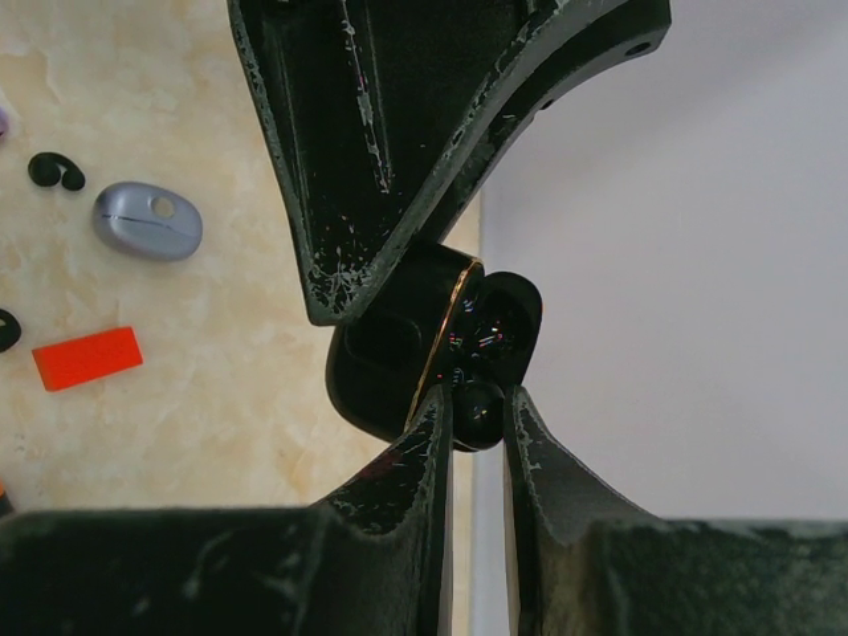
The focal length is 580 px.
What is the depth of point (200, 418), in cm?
40.5
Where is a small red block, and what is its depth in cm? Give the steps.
Pixel: (89, 358)
Edge pixels: (82, 337), (94, 379)
Size in the image = √((94 - 82)² + (379 - 337)²) = 44 px
Physical size ≈ 2.6 cm
Depth = focal length × physical size / size in the image = 580 × 2.6 / 44 = 34.3 cm
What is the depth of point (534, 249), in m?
0.705
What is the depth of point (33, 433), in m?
0.323
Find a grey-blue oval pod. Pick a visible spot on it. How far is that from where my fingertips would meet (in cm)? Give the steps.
Where the fingertips would meet: at (483, 401), depth ≈ 14.9 cm
Grey-blue oval pod: at (149, 219), depth ≈ 35.6 cm
Forward = object depth - fingertip depth = 35.6 - 14.9 = 20.7 cm
Right of the fingertips ≈ -21.5 cm
Down from the fingertips ≈ -8.5 cm
Straight-line distance = √(forward² + right² + down²) = √(20.7² + (-21.5)² + (-8.5)²) = 31.0 cm
